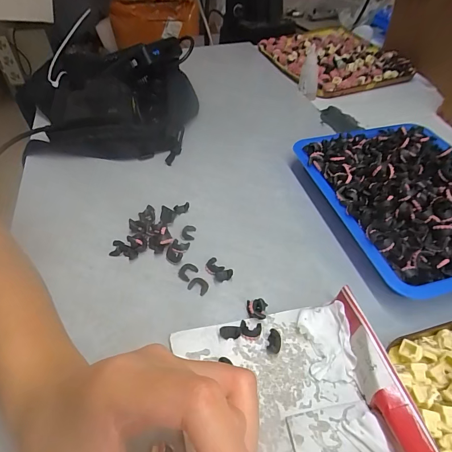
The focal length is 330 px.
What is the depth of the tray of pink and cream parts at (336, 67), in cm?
60.8
